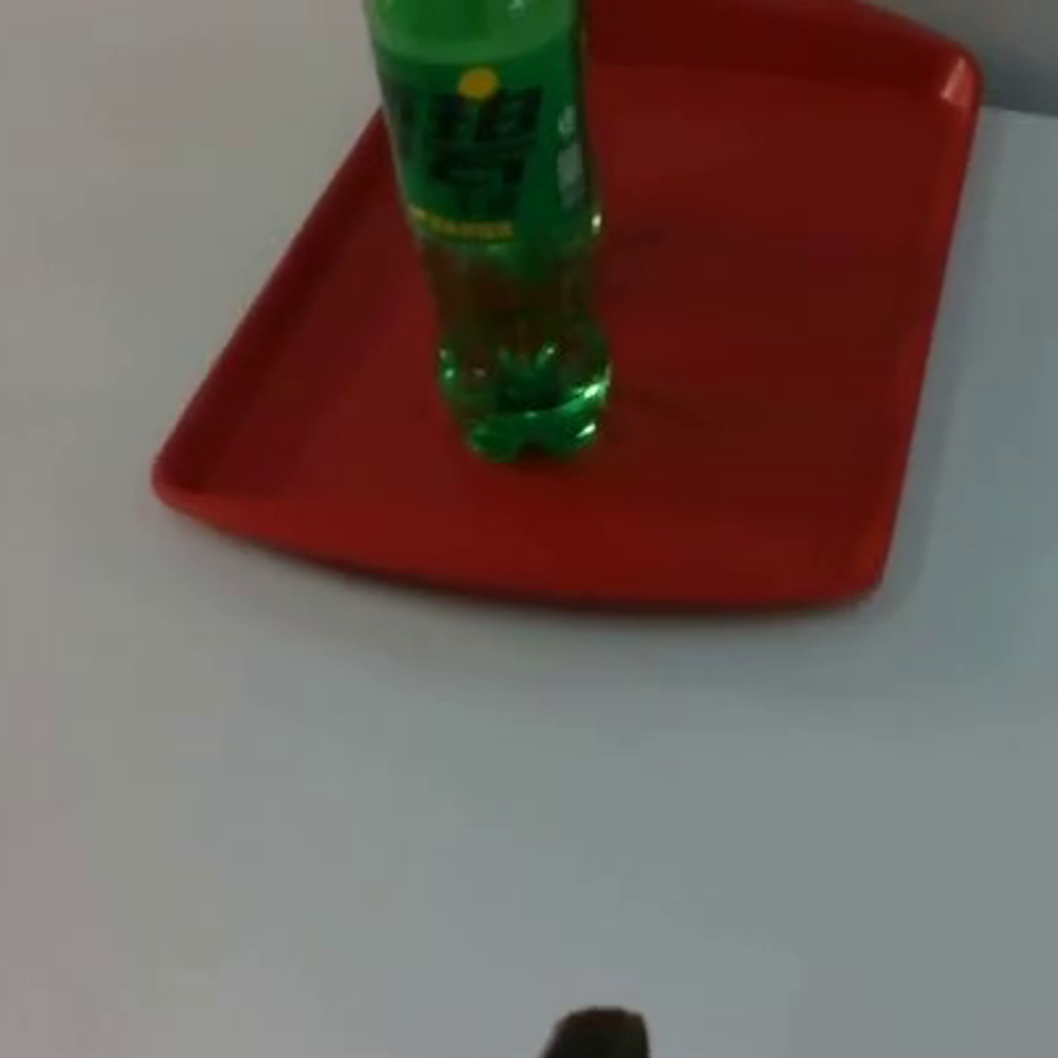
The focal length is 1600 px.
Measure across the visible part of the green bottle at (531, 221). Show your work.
Actual size ~ 5.8 cm
Endpoints: (417, 232), (598, 215)
Size in pixels = sqrt((598 - 417)**2 + (232 - 215)**2) = 182 px
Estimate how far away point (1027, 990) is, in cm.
43.3
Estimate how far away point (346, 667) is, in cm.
51.4
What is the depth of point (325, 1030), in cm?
43.1
